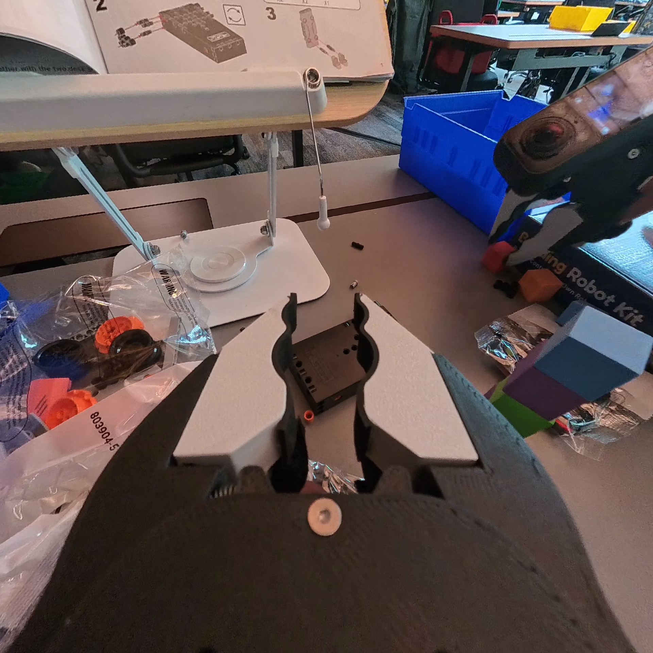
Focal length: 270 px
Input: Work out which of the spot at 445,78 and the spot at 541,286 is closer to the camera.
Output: The spot at 541,286 sits closer.
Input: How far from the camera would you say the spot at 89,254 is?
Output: Approximately 0.344 m.
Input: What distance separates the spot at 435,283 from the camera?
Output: It's about 0.322 m away.
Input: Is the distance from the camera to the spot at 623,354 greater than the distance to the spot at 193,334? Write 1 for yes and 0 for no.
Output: 0
